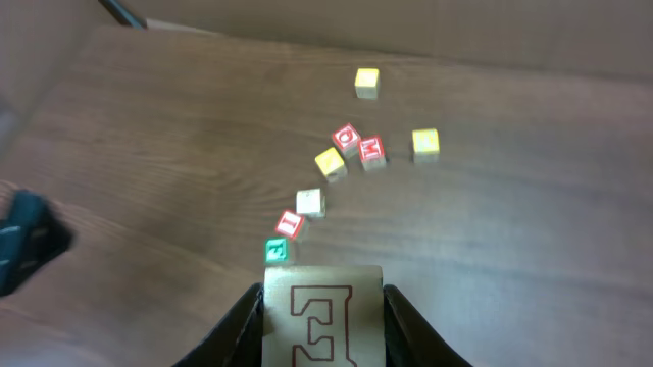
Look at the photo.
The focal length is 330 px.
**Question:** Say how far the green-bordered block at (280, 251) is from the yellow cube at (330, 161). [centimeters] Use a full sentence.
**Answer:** The direct distance between the green-bordered block at (280, 251) and the yellow cube at (330, 161) works out to 12.8 cm.

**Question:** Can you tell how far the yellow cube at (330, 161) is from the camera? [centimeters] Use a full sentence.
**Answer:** The z-distance from the camera to the yellow cube at (330, 161) is 42.7 cm.

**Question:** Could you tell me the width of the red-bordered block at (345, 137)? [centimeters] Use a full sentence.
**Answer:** The real width of the red-bordered block at (345, 137) is roughly 3.4 cm.

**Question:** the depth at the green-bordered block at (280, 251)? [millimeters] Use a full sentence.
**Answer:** In this image, the depth of the green-bordered block at (280, 251) is roughly 398 mm.

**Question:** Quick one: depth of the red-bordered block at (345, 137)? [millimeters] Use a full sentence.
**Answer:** The range from the camera to the red-bordered block at (345, 137) is 436 mm.

